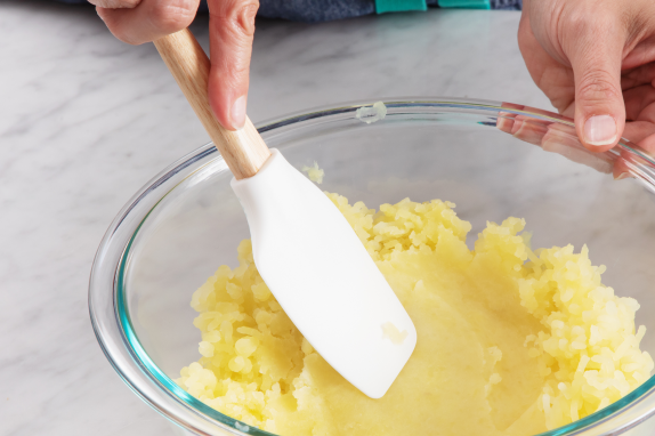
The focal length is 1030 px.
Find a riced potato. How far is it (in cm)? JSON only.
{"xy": [462, 352], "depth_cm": 45.2}
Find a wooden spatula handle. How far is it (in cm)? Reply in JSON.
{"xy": [195, 91], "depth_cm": 38.6}
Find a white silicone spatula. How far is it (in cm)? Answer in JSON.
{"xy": [305, 245], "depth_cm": 42.4}
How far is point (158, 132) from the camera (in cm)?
62.2
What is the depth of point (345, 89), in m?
0.65
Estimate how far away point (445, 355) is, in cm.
45.2
